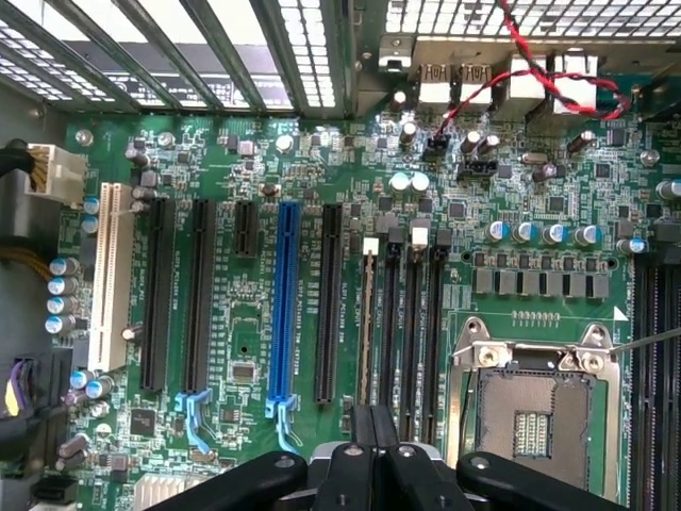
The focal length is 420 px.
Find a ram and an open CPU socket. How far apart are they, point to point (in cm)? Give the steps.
Ram: at (368, 330), depth ≈ 19.3 cm
Open CPU socket: at (533, 414), depth ≈ 19.0 cm
Offset across the image ≈ 8.5 cm
Depth offset = 19.3 - 19.0 = 0.3 cm
Straight-line distance = √(offset across the image² + depth offset²) = √(8.5² + 0.3²) = 8.5 cm
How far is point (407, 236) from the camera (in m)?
0.20
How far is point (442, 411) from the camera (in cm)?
19.3
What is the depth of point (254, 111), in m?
0.20
